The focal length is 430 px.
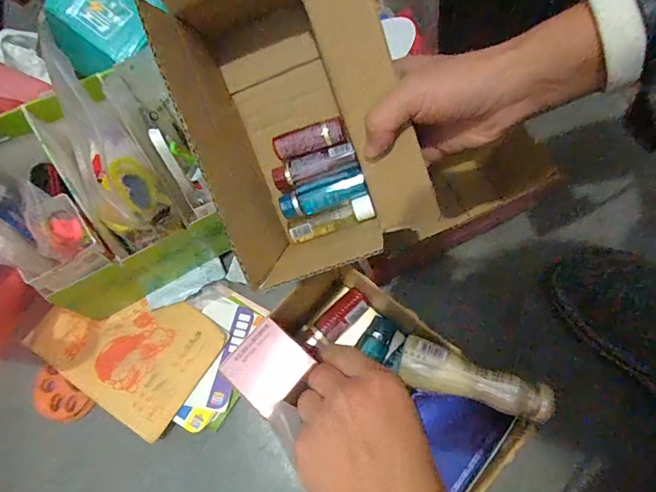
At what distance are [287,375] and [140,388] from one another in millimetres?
249

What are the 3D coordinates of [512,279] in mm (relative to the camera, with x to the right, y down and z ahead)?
(217, 39, 497)

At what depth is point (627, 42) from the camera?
22.6 centimetres

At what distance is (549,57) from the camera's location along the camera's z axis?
9.54 inches

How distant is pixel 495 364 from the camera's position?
0.481m

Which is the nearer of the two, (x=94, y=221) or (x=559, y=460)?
(x=94, y=221)

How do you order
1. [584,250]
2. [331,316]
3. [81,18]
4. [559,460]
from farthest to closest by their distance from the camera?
1. [584,250]
2. [559,460]
3. [81,18]
4. [331,316]

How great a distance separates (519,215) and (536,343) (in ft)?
0.488

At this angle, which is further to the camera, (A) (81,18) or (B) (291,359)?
(A) (81,18)

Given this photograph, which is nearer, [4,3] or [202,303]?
[202,303]

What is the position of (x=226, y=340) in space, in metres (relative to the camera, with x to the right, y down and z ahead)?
(-0.109, 0.102, 0.464)

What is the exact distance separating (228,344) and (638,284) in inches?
17.74

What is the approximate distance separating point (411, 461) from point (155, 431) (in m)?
0.312

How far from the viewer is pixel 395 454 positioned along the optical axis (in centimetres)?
22.0

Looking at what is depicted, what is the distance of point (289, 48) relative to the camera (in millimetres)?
352

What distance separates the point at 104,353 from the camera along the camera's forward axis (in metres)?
0.460

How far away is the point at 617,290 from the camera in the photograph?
0.468 m

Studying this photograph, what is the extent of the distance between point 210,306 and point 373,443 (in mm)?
301

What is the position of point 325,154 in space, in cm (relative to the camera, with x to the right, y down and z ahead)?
(-0.2, -7.5, 35.2)

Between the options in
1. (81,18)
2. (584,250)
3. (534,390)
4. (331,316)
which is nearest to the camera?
(534,390)

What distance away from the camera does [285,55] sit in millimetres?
354

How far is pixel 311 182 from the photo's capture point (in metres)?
0.354

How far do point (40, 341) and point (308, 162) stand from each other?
361 millimetres
